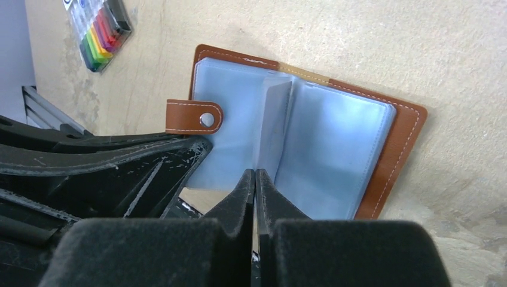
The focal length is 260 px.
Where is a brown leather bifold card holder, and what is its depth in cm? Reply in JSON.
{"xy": [289, 122], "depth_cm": 18.5}
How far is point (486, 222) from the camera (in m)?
0.136
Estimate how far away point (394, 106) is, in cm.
14.5
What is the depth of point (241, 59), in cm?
17.8
